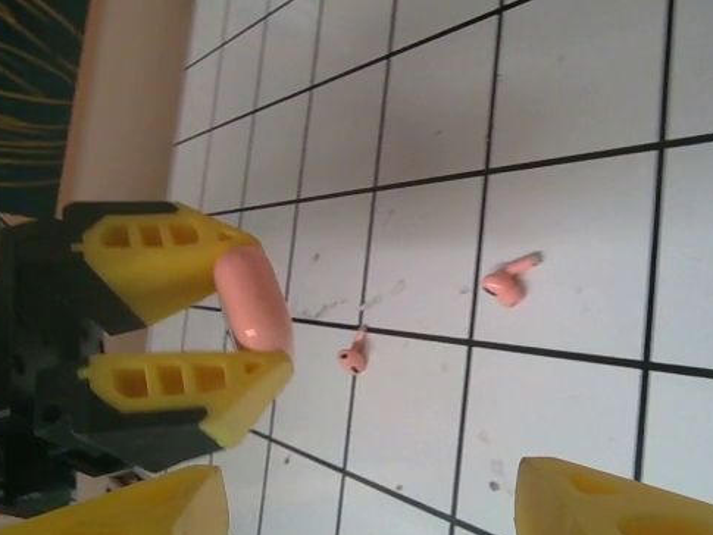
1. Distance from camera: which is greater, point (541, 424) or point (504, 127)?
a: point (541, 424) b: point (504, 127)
b: point (504, 127)
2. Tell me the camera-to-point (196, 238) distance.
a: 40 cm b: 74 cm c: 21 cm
c: 21 cm
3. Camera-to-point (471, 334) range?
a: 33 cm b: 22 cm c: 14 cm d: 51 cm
a: 33 cm
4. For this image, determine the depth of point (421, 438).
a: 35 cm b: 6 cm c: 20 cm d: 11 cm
a: 35 cm
